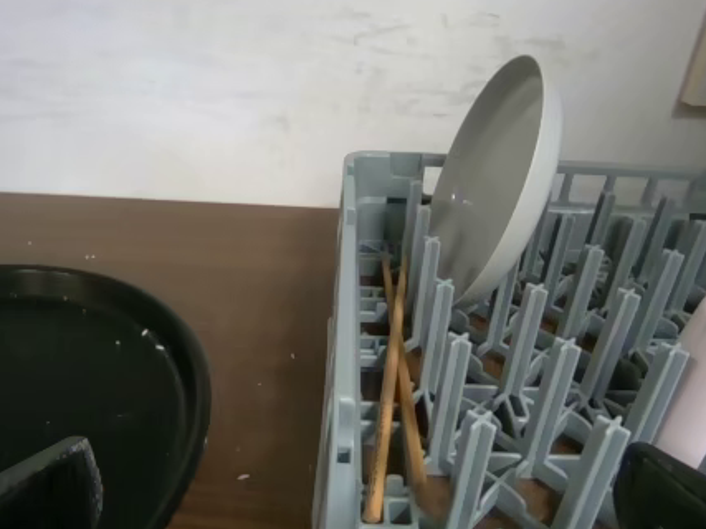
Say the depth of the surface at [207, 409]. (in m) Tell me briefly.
In camera coordinates, the surface at [207, 409] has a depth of 0.315 m.
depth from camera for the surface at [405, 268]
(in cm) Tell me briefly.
The surface at [405, 268] lies at roughly 42.7 cm from the camera.
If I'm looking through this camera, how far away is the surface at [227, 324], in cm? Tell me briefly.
Relative to the camera, the surface at [227, 324] sits at a depth of 41.6 cm.
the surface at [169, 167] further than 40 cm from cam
Yes.
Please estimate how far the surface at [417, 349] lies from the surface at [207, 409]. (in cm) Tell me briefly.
Taking depth into account, the surface at [417, 349] and the surface at [207, 409] are 14.9 cm apart.
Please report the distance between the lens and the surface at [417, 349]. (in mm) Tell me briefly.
In this image, the depth of the surface at [417, 349] is roughly 380 mm.
